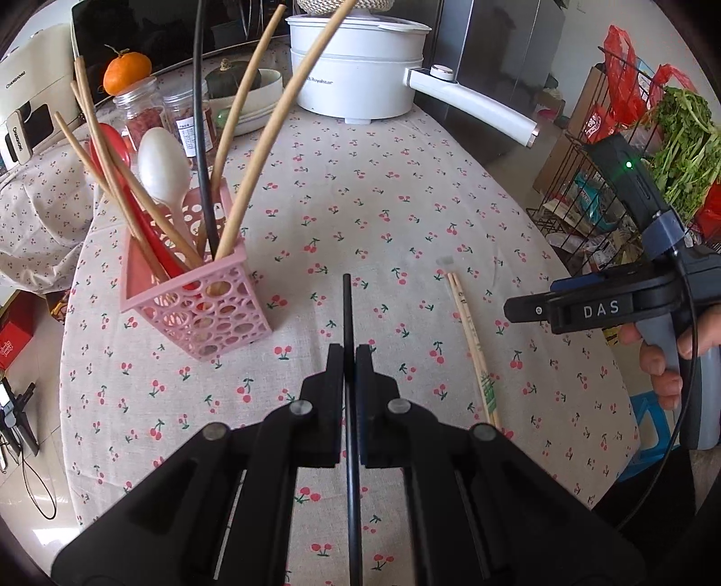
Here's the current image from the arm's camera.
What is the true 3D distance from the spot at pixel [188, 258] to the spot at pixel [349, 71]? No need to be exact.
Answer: ~13 inches
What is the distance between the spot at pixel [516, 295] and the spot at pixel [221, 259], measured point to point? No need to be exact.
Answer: ~10 inches
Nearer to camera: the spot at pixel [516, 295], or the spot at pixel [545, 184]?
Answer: the spot at pixel [516, 295]
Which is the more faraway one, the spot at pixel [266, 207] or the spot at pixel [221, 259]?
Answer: the spot at pixel [266, 207]
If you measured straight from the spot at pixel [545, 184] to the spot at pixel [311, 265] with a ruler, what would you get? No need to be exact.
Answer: ~42 inches
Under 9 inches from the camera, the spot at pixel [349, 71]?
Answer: no
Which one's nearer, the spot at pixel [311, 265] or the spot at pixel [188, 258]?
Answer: the spot at pixel [188, 258]
